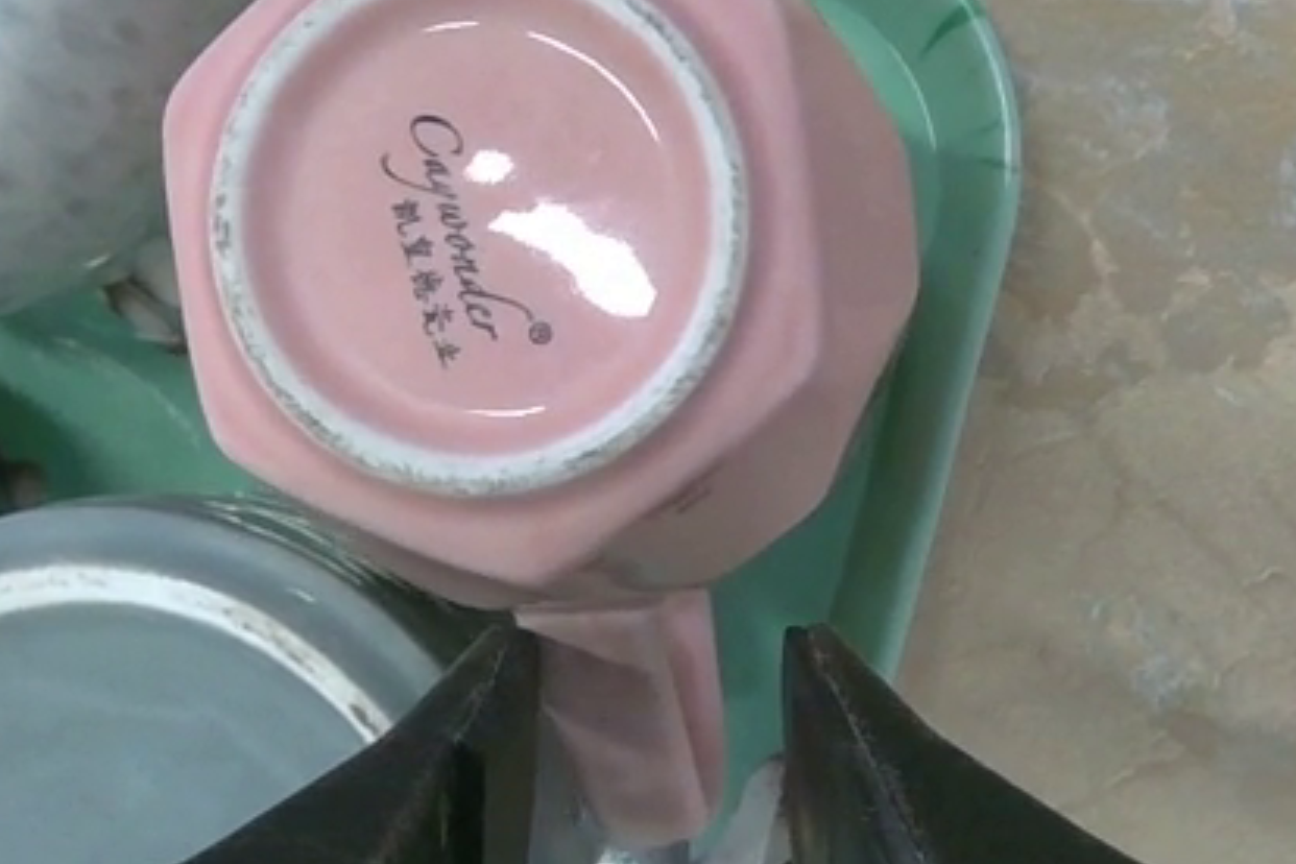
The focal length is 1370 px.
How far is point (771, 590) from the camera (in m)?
0.228
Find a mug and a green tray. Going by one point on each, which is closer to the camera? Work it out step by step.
Mug: at (543, 192), depth ≈ 11.9 cm
Green tray: at (70, 392), depth ≈ 23.8 cm
Depths: 11.9 < 23.8
Closer to the camera: mug
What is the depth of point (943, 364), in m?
0.210
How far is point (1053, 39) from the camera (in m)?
0.219
